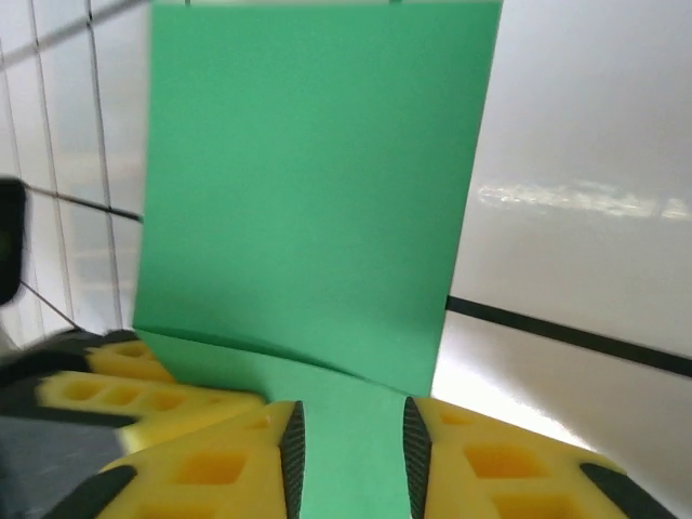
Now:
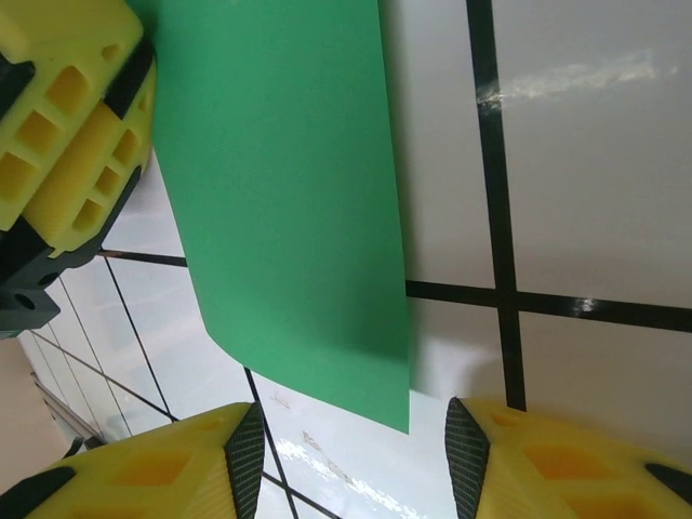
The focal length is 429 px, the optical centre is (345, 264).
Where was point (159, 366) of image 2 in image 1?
hidden
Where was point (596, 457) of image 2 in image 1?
on the gripper
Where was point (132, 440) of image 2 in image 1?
on the gripper
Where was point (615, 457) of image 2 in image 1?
on the gripper
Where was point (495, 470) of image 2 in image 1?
on the gripper
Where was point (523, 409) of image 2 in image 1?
on the gripper
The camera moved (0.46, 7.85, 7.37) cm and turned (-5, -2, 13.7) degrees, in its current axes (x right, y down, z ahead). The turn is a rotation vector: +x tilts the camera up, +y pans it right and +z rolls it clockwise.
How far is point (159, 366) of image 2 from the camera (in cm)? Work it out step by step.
Match in image 1: hidden, so can't triangulate
Estimated depth ≈ 22.2 cm
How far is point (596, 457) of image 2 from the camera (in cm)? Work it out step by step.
Match in image 1: it moves with the camera, so can't triangulate
Estimated depth ≈ 6.6 cm
